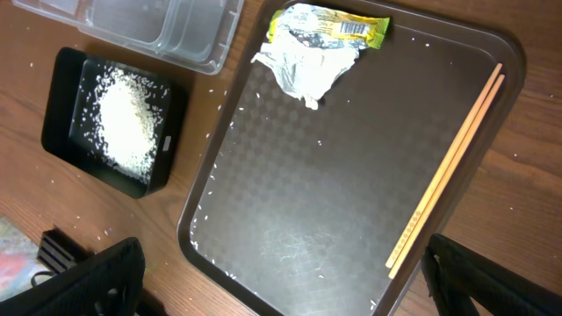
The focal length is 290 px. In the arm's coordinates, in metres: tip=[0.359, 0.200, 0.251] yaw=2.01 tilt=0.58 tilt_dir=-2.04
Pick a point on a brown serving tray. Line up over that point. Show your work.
Brown serving tray: at (301, 204)
Where the gripper would land: (362, 190)
Offset right in the image ≈ -0.075 m
Offset up in the image ≈ -0.021 m
Image right, in the arm's axes = (cos(yaw), sin(yaw)) = (cos(2.01), sin(2.01)) = (-0.425, 0.905)
Image up, in the arm's axes = (-sin(yaw), cos(yaw)) = (-0.905, -0.425)
Move = offset right × image right + offset up × image up = -0.075 × (-0.425, 0.905) + (-0.021) × (-0.905, -0.425) = (0.051, -0.059) m
Target = tip + move = (0.359, 0.200) + (0.051, -0.059) = (0.410, 0.141) m
Length of the move = √(0.051² + (-0.059)²) = 0.078 m
Lined up to begin with (within 0.02 m)? 0.078 ≥ 0.02, so no
